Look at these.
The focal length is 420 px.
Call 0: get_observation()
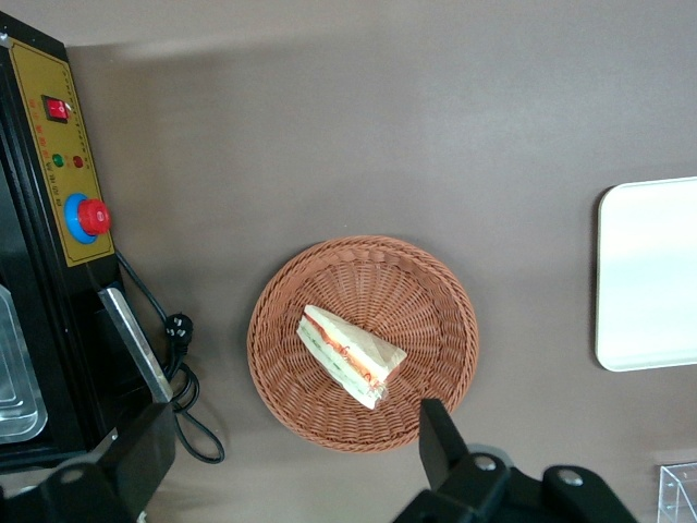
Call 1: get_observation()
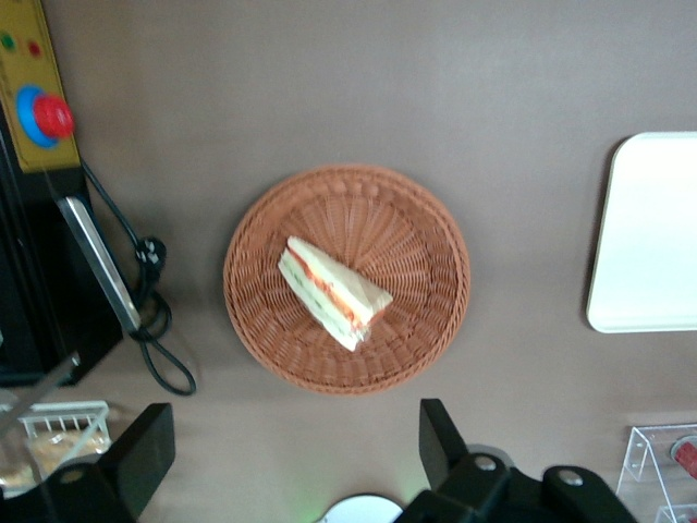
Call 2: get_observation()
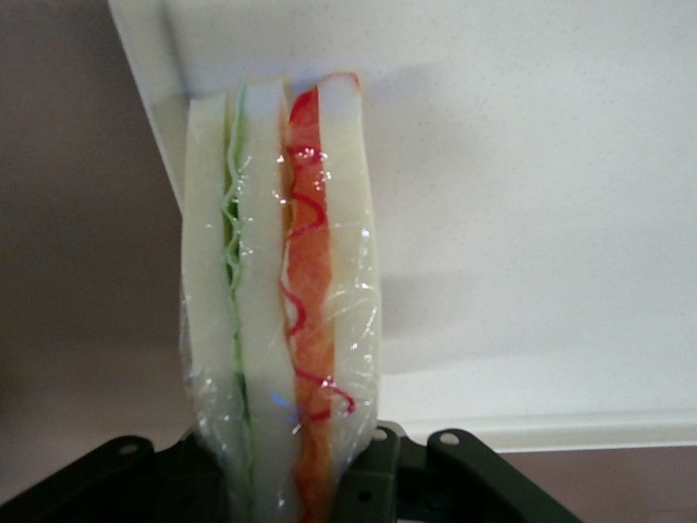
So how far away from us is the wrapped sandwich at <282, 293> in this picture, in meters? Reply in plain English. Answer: Close to 0.105 m.
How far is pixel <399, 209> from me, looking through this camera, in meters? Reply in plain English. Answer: Estimated at 0.169 m.
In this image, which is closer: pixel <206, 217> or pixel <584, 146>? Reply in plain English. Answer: Going with pixel <206, 217>.
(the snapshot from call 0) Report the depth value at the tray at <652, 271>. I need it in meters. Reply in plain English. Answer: The camera is 0.574 m from the tray at <652, 271>.
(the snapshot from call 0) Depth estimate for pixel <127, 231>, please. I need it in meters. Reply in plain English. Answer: The depth is 0.553 m.
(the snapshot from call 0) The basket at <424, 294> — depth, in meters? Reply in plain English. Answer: Roughly 0.562 m from the viewpoint.
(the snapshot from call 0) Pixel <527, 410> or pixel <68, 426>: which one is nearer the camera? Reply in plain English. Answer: Pixel <68, 426>, it seems.
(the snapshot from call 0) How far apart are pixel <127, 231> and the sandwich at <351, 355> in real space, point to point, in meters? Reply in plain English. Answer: Straight line: 0.335 m.
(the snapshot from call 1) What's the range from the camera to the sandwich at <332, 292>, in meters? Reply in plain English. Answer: 0.462 m.
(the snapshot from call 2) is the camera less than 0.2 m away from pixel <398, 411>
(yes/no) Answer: No.
